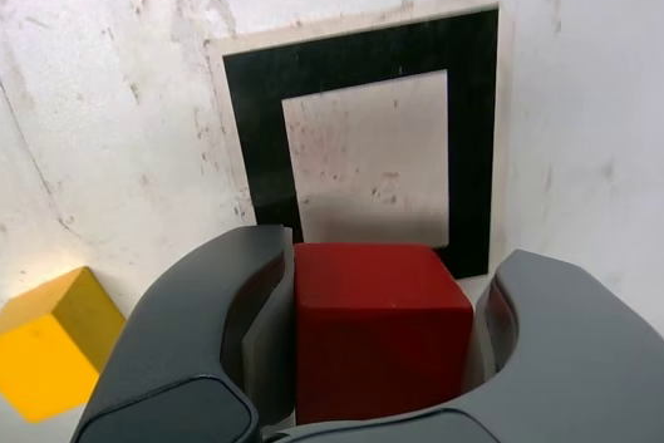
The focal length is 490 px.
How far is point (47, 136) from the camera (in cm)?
18.3
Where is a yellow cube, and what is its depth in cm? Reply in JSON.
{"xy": [44, 349], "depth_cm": 18.3}
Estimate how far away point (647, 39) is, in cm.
17.5
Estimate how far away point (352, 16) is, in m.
0.168
